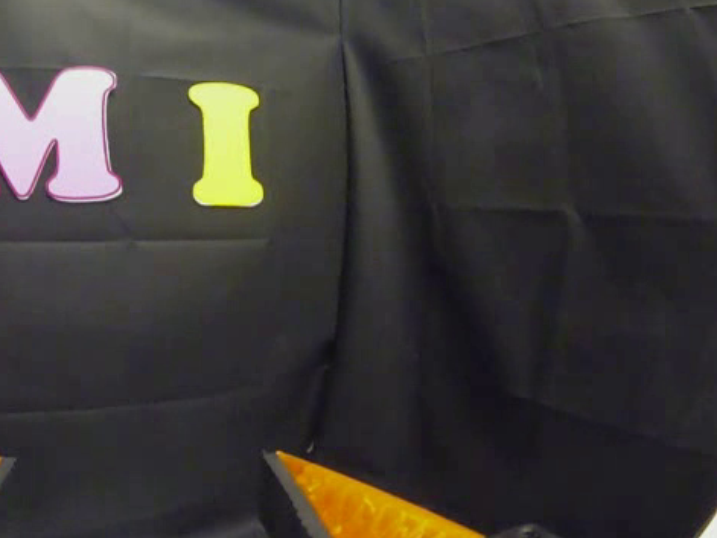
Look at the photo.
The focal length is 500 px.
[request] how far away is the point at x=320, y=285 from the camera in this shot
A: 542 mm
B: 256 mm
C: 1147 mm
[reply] C
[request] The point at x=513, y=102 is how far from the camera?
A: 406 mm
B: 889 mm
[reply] B
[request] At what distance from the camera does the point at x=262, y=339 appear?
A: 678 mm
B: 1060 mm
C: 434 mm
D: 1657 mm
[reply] B
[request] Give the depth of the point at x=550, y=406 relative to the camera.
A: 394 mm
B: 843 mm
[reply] B
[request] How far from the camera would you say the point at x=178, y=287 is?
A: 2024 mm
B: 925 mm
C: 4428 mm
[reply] B
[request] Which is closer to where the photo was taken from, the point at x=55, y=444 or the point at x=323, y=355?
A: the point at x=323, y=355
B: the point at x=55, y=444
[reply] B
